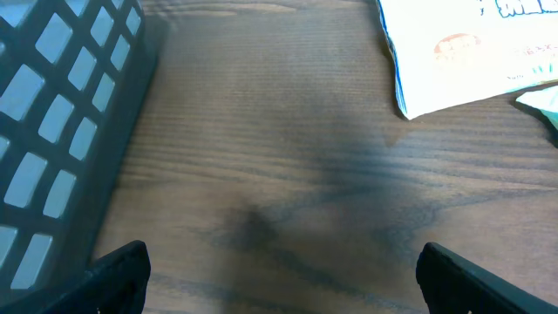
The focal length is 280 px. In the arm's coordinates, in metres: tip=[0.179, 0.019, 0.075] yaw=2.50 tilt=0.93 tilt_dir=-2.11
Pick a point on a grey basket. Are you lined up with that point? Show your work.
Grey basket: at (78, 57)
Where the gripper would land if lowered vertically: (297, 276)
Offset right in the picture ~ -0.118 m
Offset up in the picture ~ 0.111 m
Picture right, in the arm's axes = (cos(yaw), sin(yaw)) = (cos(2.50), sin(2.50)) = (-0.801, 0.598)
Picture up, in the arm's axes = (-sin(yaw), cos(yaw)) = (-0.598, -0.801)
Move = offset right * picture right + offset up * picture up = -0.118 * (-0.801, 0.598) + 0.111 * (-0.598, -0.801) = (0.028, -0.159) m
Goal = tip + move = (0.179, 0.019) + (0.028, -0.159) = (0.207, -0.140) m
Length of the move = sqrt(0.028**2 + (-0.159)**2) = 0.161 m
Lined up (within 0.02 m)? 0.161 >= 0.02, so no
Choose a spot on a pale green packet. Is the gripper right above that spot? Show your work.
Pale green packet: at (541, 99)
Where the gripper would land if lowered vertically: (297, 276)
Offset right in the picture ~ 0.165 m
Offset up in the picture ~ 0.106 m
Picture right, in the arm's axes = (cos(yaw), sin(yaw)) = (cos(2.50), sin(2.50)) = (-0.801, 0.598)
Picture up, in the arm's axes = (-sin(yaw), cos(yaw)) = (-0.598, -0.801)
Move = offset right * picture right + offset up * picture up = 0.165 * (-0.801, 0.598) + 0.106 * (-0.598, -0.801) = (-0.196, 0.014) m
Goal = tip + move = (0.179, 0.019) + (-0.196, 0.014) = (-0.017, 0.033) m
Length of the move = sqrt((-0.196)**2 + 0.014**2) = 0.196 m
Lined up (within 0.02 m)? 0.196 >= 0.02, so no
